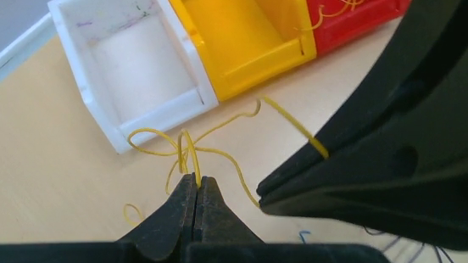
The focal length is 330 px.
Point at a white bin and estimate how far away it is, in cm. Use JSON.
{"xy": [137, 68], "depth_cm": 41.2}
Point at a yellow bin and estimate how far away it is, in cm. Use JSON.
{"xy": [241, 8], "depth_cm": 42.3}
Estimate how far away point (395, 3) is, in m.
0.363
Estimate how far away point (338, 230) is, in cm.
33.0
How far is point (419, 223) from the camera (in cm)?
11.3
